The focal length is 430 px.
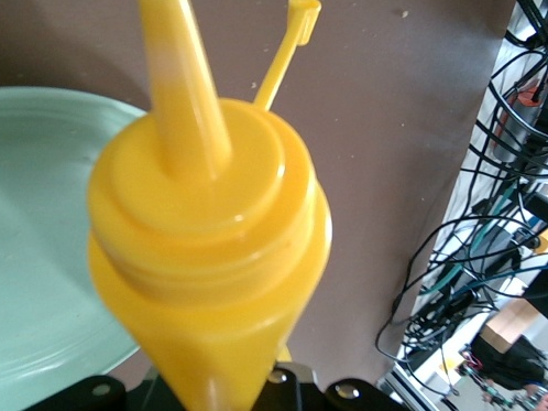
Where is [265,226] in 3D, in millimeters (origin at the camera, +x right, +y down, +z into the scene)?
(-1, 3, 67)

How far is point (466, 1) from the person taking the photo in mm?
344

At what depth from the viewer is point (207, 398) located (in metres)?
0.087

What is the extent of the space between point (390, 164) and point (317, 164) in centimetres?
11.6

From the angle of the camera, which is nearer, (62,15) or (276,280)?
(276,280)

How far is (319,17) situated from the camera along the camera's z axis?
0.822 feet

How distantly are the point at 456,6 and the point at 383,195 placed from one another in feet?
0.629

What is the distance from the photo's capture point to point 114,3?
171 mm

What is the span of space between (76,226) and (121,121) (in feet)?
0.216

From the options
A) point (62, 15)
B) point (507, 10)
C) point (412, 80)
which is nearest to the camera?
point (62, 15)

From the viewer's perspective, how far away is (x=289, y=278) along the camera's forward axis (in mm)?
71

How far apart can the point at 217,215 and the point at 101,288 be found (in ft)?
0.079

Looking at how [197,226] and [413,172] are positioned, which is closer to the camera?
[197,226]

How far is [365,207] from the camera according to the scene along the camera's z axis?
0.442m

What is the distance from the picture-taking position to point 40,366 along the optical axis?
25.1cm

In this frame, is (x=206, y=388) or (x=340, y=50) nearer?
(x=206, y=388)

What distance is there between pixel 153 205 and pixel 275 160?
0.021 m

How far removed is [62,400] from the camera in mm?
107

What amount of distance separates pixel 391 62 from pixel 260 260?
0.299 m

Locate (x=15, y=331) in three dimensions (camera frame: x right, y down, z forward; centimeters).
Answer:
(-14.1, 6.9, 23.1)

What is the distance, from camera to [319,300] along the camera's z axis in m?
0.503

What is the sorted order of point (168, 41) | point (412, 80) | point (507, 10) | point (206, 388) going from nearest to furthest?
point (168, 41) → point (206, 388) → point (412, 80) → point (507, 10)

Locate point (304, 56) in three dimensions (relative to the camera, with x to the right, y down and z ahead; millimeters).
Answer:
(19, -92, 261)
